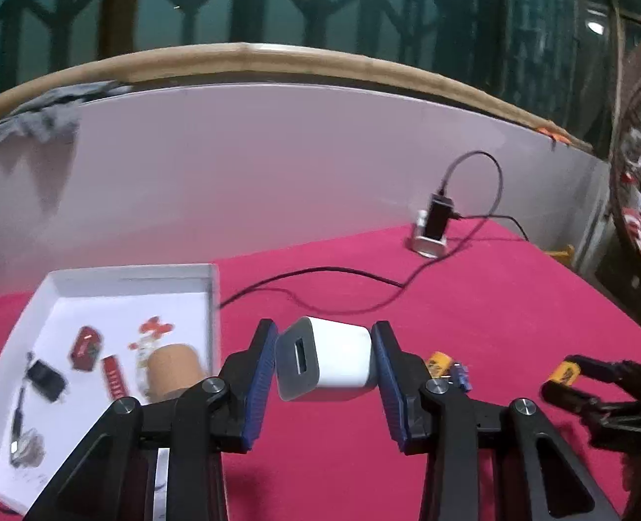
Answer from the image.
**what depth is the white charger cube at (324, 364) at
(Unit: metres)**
0.092m

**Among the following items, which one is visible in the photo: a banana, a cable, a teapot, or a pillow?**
Cable

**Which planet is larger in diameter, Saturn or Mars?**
Saturn is larger in diameter than Mars.

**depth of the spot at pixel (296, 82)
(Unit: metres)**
0.392m

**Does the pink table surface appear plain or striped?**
The pink table surface appears plain.

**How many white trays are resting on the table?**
There is one white tray resting on the table.

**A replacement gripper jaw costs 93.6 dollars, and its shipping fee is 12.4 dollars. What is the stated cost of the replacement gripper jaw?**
93.6 dollars

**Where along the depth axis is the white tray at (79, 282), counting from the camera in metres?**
0.309m

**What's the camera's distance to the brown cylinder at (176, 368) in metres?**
0.213m

